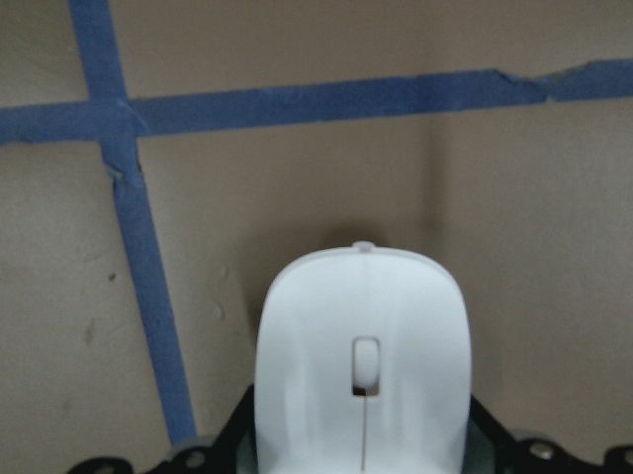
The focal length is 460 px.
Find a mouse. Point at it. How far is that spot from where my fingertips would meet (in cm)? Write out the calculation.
Where the fingertips would meet: at (353, 405), depth ≈ 16.0 cm
Mouse: at (363, 357), depth ≈ 12.0 cm
Forward = object depth - fingertip depth = 12.0 - 16.0 = -4.0 cm
Right of the fingertips ≈ 0.0 cm
Down from the fingertips ≈ -2.7 cm
Total distance = √(forward² + right² + down²) = √((-4.0)² + 0.0² + (-2.7)²) = 4.8 cm
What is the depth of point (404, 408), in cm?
12.3
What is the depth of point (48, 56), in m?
0.12
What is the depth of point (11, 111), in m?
0.12
